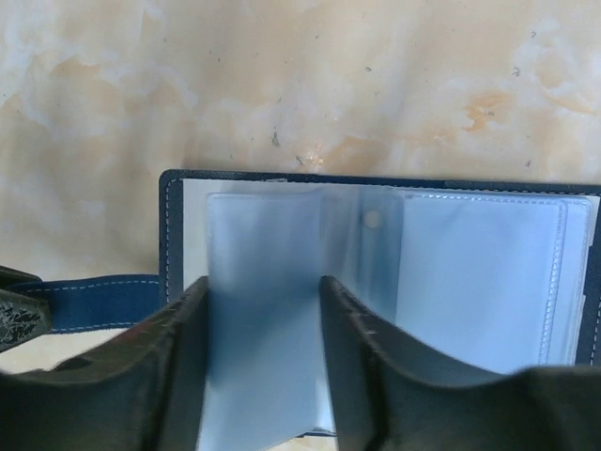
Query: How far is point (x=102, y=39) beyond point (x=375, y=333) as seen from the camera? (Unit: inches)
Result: 2.4 inches
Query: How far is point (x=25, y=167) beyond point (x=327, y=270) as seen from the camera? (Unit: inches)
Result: 0.9 inches
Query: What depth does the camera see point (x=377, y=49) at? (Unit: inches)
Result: 5.6 inches
